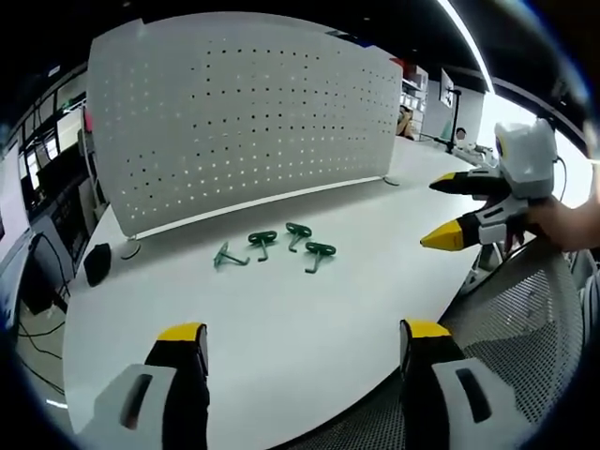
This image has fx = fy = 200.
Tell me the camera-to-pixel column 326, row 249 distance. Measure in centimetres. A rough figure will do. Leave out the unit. 28
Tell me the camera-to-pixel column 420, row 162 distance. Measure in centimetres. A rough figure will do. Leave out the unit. 83
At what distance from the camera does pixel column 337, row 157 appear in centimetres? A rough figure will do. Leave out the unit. 44
